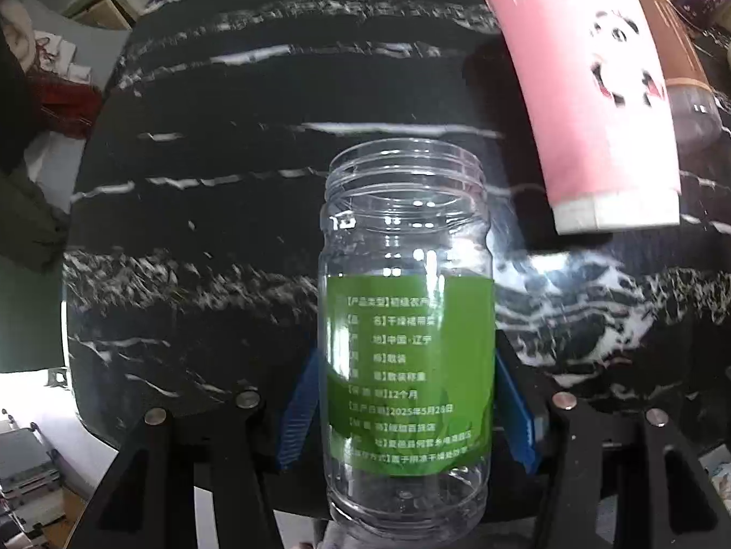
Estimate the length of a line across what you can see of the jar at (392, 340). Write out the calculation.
Real size ≈ 5.1 cm
Opposite edges: (320, 341), (494, 340)
Apparent size = sqrt((494 - 320)^2 + (341 - 340)^2) = 174 px
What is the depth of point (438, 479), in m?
0.077
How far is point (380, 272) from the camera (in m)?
0.086
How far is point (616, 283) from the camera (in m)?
0.156
